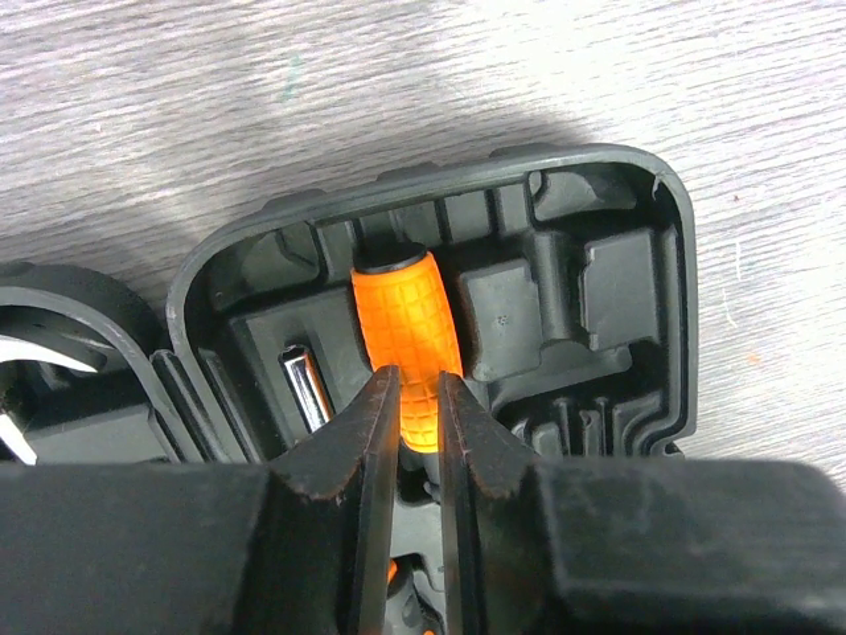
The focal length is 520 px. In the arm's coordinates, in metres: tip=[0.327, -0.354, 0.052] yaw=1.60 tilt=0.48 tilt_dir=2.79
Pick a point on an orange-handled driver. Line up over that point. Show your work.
Orange-handled driver: pixel (398, 285)
Spot straight below the gripper: (415, 378)
Error right in the picture ≈ -0.004 m
Error up in the picture ≈ 0.027 m
Picture right, in the arm's axes = (cos(yaw), sin(yaw)) = (cos(1.60), sin(1.60)) = (-0.029, 1.000)
Picture up, in the arm's axes = (-sin(yaw), cos(yaw)) = (-1.000, -0.029)
Move = error right · picture right + error up · picture up = -0.004 · (-0.029, 1.000) + 0.027 · (-1.000, -0.029) = (-0.027, -0.005) m
Goal = tip + move = (0.327, -0.354) + (-0.027, -0.005) = (0.300, -0.359) m
Length of the move = √((-0.027)² + (-0.005)²) = 0.027 m
Lined up already (within 0.02 m)? 0.027 ≥ 0.02, so no
